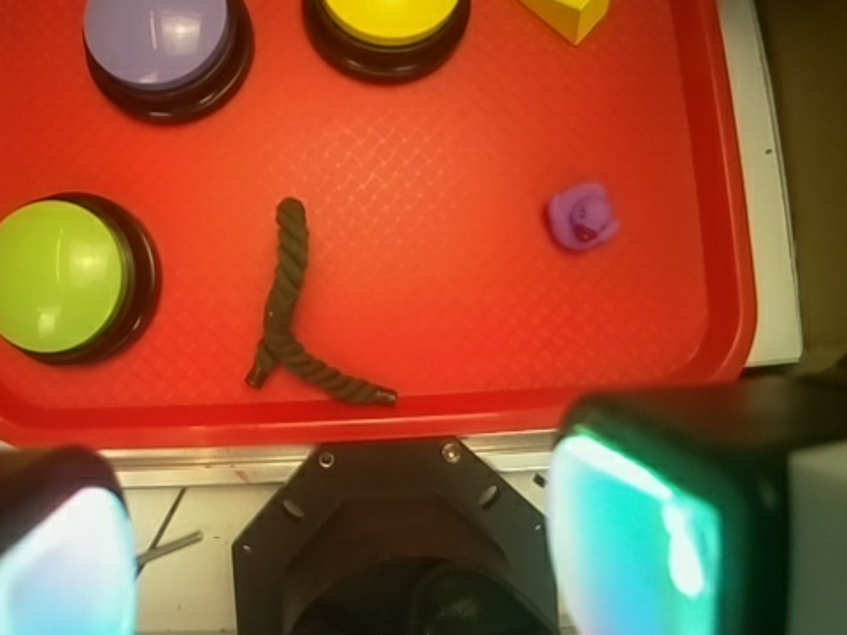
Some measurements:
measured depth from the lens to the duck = 31.1 centimetres
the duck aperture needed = 3.5 centimetres
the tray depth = 31.3 centimetres
